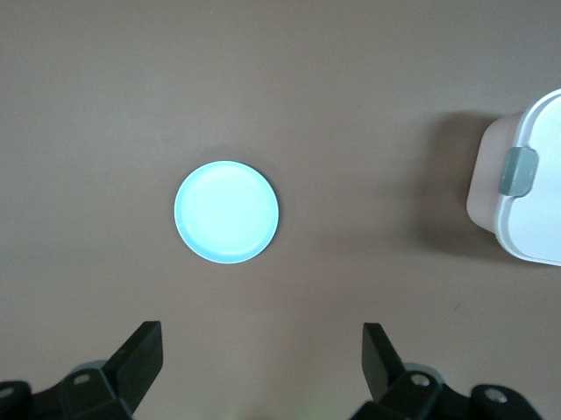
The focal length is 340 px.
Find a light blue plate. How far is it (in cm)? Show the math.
Pixel: (226, 206)
Edges: (174, 212), (278, 212)
Apparent size = 278 − 174 = 104 px
Real size ≈ 18.6 cm
Depth = focal length × real size ÷ apparent size = 340 × 18.6 ÷ 104 = 60.8 cm
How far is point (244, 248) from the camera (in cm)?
63.1
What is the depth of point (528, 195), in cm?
45.7
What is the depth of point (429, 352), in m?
0.668
